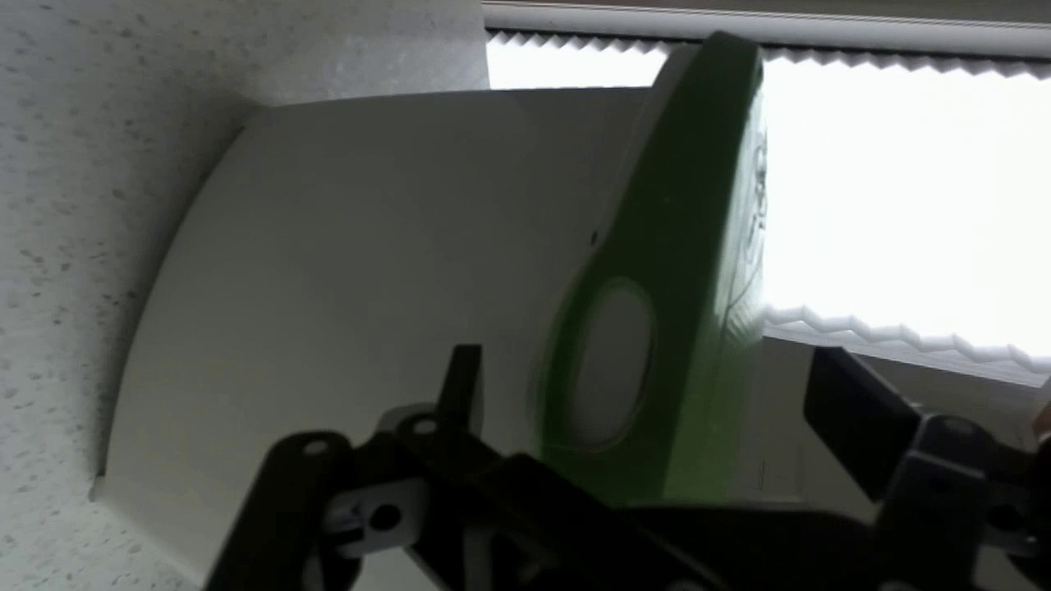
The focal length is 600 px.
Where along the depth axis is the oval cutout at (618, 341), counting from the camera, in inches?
6.2
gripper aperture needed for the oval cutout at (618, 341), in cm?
1.7
